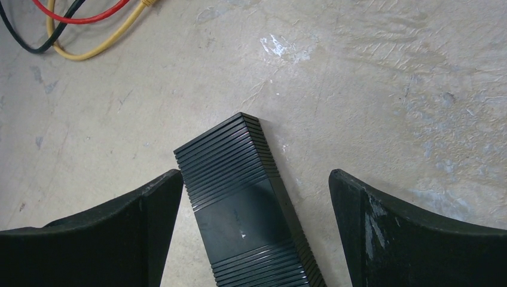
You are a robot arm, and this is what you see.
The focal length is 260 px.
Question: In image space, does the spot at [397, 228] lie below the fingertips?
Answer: yes

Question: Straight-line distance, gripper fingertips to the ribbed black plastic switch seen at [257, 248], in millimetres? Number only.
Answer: 44

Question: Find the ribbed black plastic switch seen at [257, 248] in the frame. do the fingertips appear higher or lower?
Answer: higher

